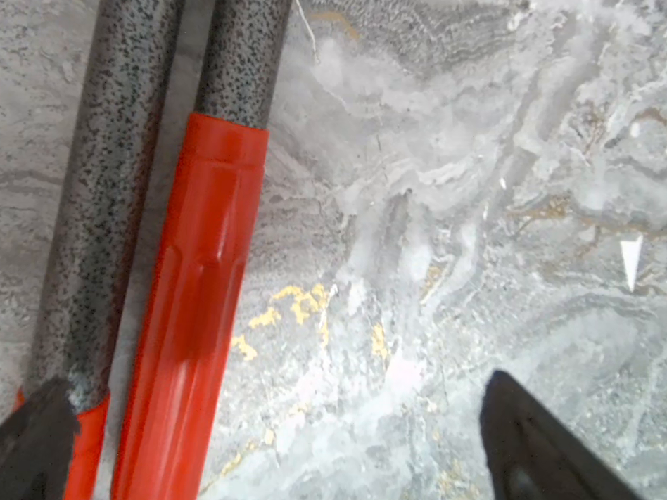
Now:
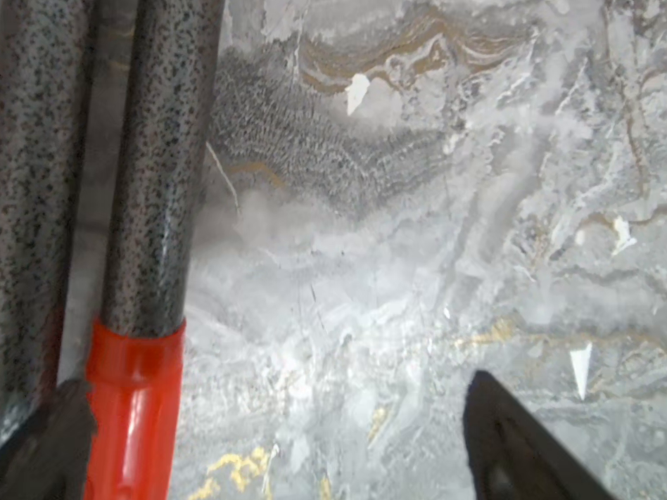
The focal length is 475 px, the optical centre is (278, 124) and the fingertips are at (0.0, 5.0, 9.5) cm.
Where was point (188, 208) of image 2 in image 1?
[276, 34]
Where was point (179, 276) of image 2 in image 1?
[269, 82]
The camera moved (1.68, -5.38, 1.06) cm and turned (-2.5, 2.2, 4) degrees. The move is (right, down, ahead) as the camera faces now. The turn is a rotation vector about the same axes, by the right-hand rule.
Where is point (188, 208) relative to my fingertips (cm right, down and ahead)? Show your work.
In image 1: (276, 34)
Lens distortion: small
Without the rotation = (276, 34) rotated by (2.5, -2.2, -4) degrees = (251, 13)
Shift in y = 13 - 208 = -195 px
Pixels from centre = 13 - 124 = -111 px
Depth = (focal length * move down - pixels from centre * move ahead) / shift = (475 * (-5.38) - (-111) * 1.06) / (-195) = (-2555.5 - (-117.66)) / (-195) = -2437.84 / (-195) = 12.5 cm
Right of the camera = (x - centre x) * depth / focal length = (188 - 278) * 12.5 / 475 = -2.4 cm
Down from the camera = (y - centre y) * depth / focal length = (208 - 124) * 12.5 / 475 = 2.2 cm
Offset = (right, down, depth) - fingertips = (-2.4, 2.2, 12.5) - (0.0, 5.0, 9.5) = (-2.4, -2.8, 3.0) cm
Would closing now pinch that exact spot? no
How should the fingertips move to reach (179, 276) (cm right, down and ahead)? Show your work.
In image 1: (269, 82)
Lens distortion: small
Without the rotation = (269, 82) rotated by (2.5, -2.2, -4) degrees = (247, 62)
Shift in y = 62 - 276 = -214 px
Pixels from centre = 62 - 124 = -62 px
Depth = (focal length * move down - pixels from centre * move ahead) / shift = (475 * (-5.38) - (-62) * 1.06) / (-214) = (-2555.5 - (-65.72)) / (-214) = -2489.78 / (-214) = 11.6 cm
Right of the camera: about -2.4 cm
Down from the camera: about 3.5 cm
Offset = (right, down, depth) - fingertips = (-2.4, 3.5, 11.6) - (0.0, 5.0, 9.5) = (-2.4, -1.5, 2.1) cm
Would closing now pinch that exact spot? no
